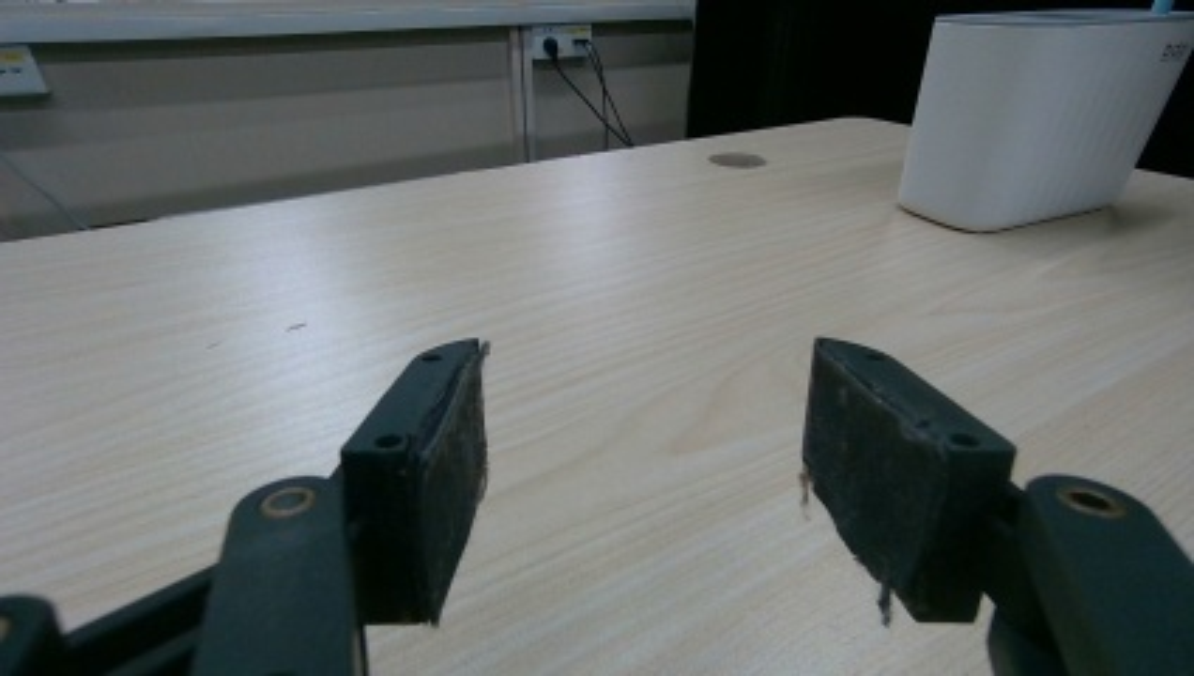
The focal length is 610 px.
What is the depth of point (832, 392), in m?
0.094
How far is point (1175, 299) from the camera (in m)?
0.289
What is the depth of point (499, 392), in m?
0.223
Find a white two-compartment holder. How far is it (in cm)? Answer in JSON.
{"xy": [1046, 83], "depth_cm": 31.3}
